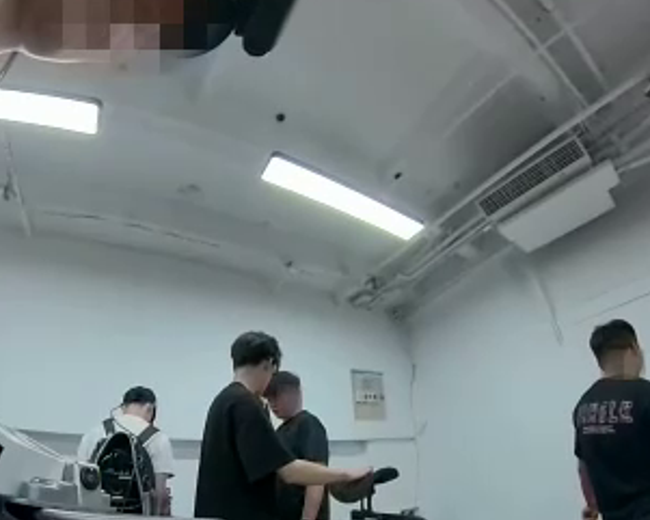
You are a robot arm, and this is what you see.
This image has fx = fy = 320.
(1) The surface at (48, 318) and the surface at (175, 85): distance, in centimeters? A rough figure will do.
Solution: 193 centimeters
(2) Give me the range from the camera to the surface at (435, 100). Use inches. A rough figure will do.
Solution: 92 inches
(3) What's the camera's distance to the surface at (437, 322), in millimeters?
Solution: 3726 millimeters
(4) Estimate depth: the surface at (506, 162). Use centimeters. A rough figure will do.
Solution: 275 centimeters
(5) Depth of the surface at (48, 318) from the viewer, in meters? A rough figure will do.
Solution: 2.16 meters
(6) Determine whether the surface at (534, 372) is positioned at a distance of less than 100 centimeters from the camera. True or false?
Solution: false
